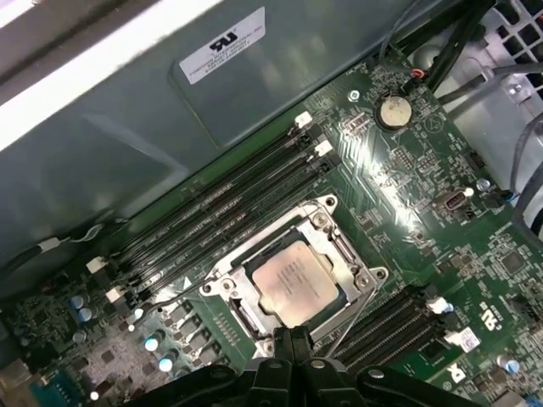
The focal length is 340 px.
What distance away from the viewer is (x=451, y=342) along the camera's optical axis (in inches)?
7.55

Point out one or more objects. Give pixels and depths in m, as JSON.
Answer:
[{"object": "green motherboard", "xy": [399, 170], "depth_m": 0.214}, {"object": "cpu", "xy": [296, 286], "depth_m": 0.203}]

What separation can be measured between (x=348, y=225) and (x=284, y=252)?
44 mm

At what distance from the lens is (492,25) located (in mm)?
222

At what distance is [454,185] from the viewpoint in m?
0.215

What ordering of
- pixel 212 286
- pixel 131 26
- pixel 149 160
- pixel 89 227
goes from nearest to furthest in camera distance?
pixel 131 26 → pixel 149 160 → pixel 89 227 → pixel 212 286

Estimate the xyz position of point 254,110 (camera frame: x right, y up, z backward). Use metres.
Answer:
(-0.008, 0.052, -0.181)

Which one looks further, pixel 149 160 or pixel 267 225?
pixel 267 225

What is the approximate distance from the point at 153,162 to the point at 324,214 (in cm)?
10.4

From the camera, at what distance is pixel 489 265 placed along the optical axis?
214mm

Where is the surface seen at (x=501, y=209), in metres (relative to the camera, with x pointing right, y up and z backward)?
(0.149, -0.002, -0.215)

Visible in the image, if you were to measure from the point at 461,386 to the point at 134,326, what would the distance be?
210 millimetres

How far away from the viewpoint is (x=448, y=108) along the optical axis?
0.231 meters

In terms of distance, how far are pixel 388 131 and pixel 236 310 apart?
0.486ft

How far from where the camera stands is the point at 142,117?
0.360 feet

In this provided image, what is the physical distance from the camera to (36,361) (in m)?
0.191

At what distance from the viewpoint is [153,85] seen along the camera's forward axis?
96 mm

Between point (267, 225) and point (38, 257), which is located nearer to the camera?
point (38, 257)
